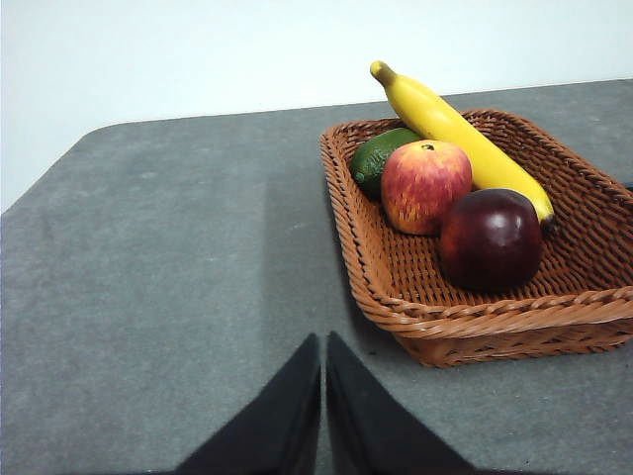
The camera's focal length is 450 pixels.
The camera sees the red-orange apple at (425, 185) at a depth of 32 cm.
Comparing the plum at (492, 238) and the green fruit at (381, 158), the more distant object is the green fruit.
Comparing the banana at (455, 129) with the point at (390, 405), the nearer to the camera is the point at (390, 405).
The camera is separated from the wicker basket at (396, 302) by 22 cm.
